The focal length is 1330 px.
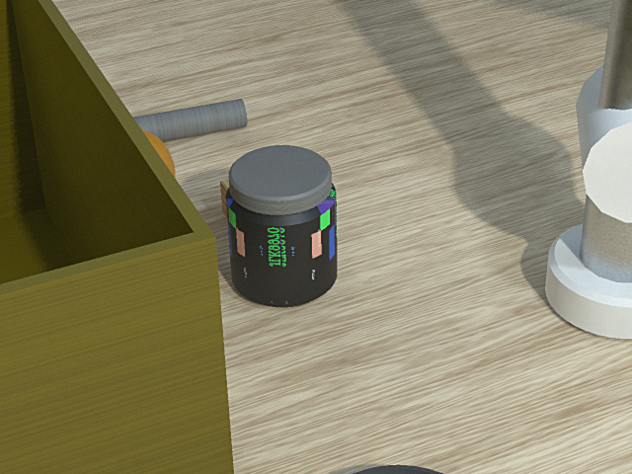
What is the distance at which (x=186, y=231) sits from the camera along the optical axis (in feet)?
2.12

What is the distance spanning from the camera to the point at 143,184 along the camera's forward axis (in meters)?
0.71

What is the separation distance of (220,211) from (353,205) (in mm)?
104

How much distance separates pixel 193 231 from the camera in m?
0.64

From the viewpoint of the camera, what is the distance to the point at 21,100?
3.241 ft

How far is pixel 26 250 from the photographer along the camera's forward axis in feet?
3.27

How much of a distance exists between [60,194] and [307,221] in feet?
0.63

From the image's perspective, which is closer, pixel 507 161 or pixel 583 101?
pixel 583 101

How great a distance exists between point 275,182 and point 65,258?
0.19 meters

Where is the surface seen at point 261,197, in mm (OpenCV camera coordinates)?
(-37, -27, 886)

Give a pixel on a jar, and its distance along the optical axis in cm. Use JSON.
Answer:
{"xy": [281, 225], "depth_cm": 89.2}

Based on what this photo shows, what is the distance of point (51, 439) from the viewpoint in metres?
0.65

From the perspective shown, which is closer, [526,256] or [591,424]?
[591,424]

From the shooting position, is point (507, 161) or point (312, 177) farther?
point (507, 161)

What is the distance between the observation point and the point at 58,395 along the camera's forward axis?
64.0 centimetres

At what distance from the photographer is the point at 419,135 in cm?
112.9

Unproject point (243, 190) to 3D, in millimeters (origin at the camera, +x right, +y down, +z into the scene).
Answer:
(-49, -32, 893)

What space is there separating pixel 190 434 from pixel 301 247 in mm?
242
